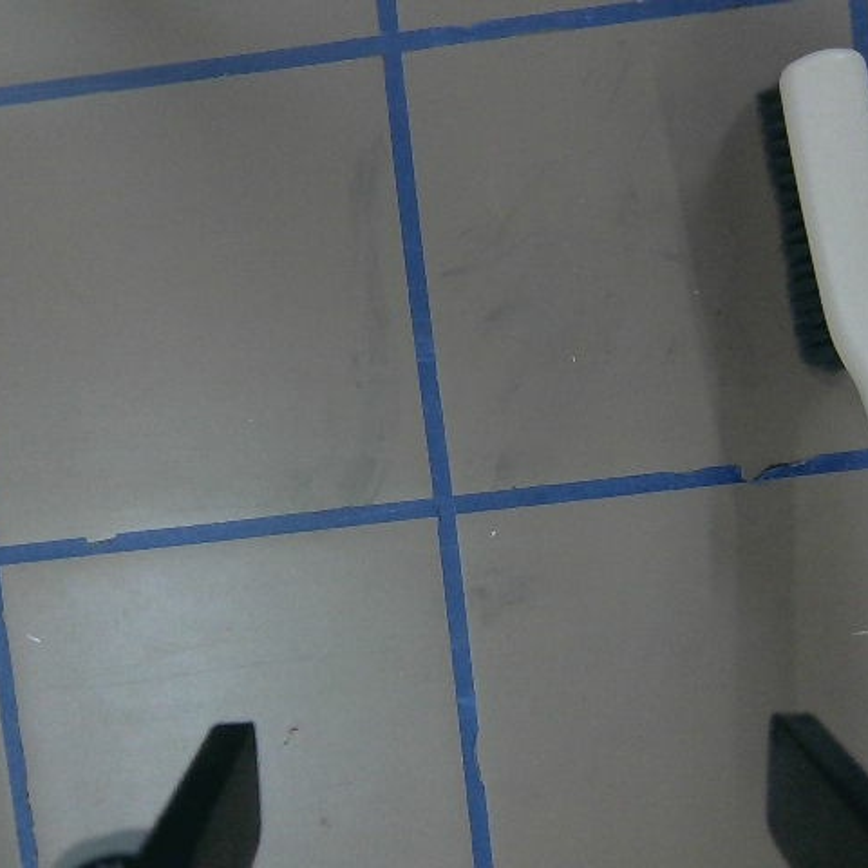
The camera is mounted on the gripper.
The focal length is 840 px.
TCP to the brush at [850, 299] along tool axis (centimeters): 22.4
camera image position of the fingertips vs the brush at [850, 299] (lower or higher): lower
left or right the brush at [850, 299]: right
